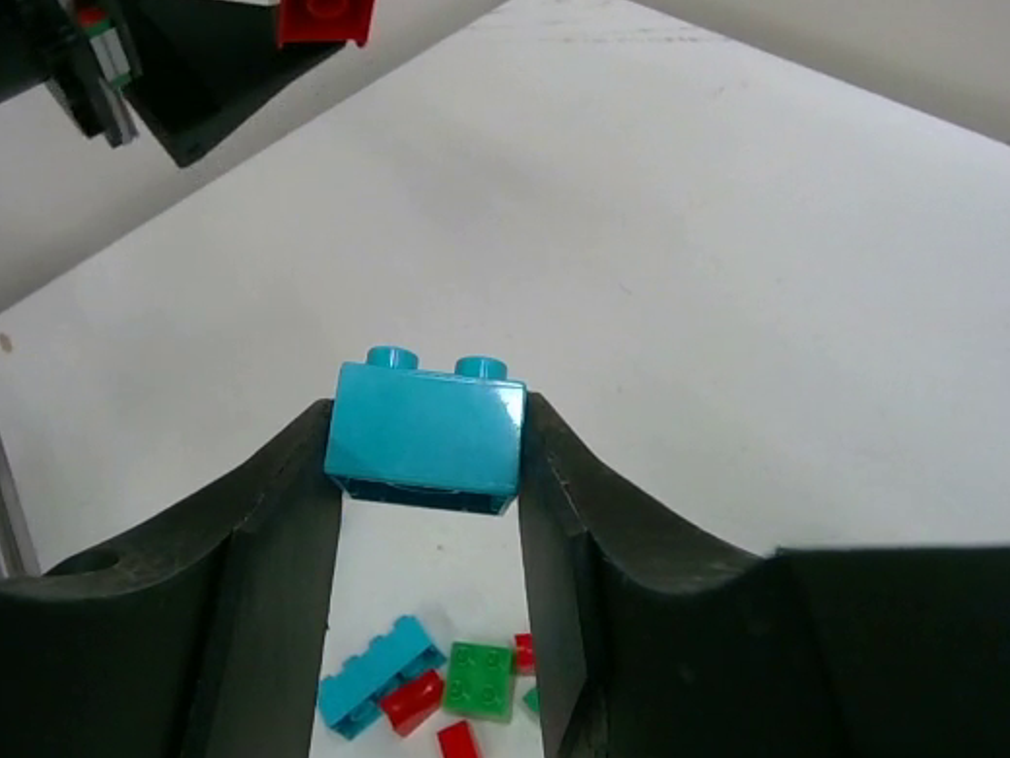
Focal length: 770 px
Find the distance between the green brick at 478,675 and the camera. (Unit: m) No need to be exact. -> approx. 0.38 m
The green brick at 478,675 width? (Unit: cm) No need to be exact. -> approx. 3 cm
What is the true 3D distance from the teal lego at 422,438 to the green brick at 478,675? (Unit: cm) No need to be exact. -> approx. 30 cm
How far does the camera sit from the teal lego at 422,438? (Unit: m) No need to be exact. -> approx. 0.13 m
